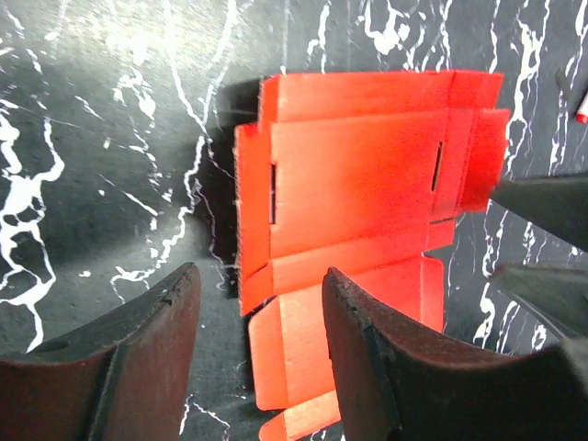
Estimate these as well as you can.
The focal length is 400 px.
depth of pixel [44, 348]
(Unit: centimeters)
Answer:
6.9 centimeters.
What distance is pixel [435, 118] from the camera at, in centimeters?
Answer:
24.7 centimeters.
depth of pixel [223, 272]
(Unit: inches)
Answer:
8.4 inches.
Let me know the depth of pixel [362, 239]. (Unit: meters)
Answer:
0.253 meters.
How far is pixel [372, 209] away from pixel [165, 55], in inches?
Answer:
5.7 inches.
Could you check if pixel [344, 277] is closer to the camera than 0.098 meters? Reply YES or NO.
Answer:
NO.
